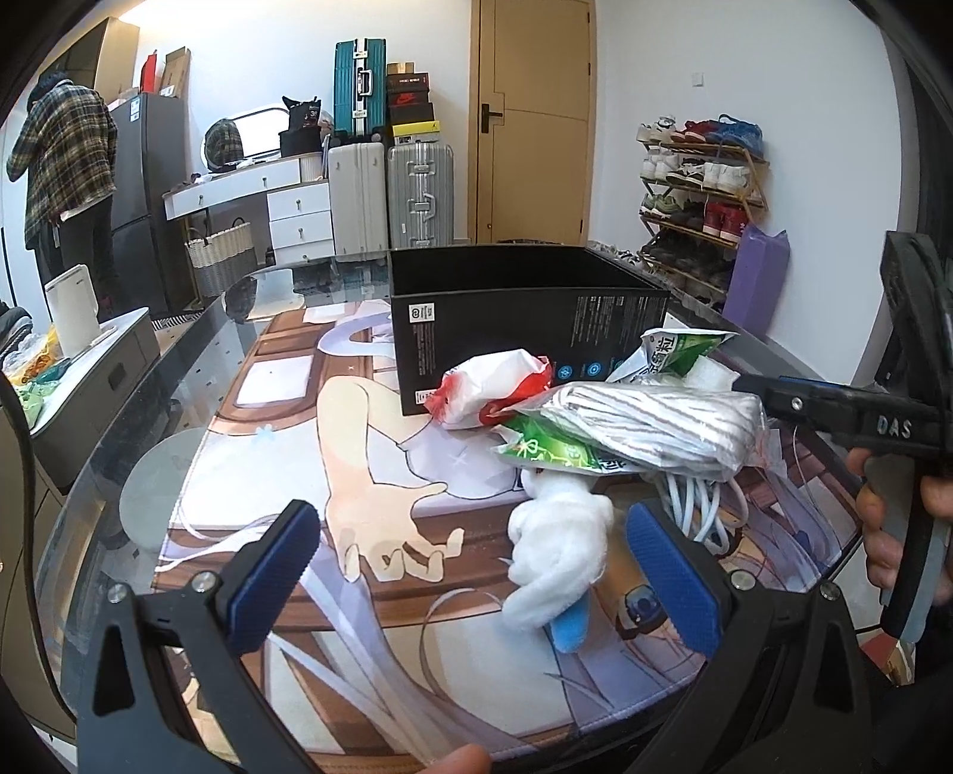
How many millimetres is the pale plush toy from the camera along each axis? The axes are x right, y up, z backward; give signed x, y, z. (25, -41, -104)
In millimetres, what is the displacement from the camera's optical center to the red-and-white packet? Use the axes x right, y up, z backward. (0, 1, -164)
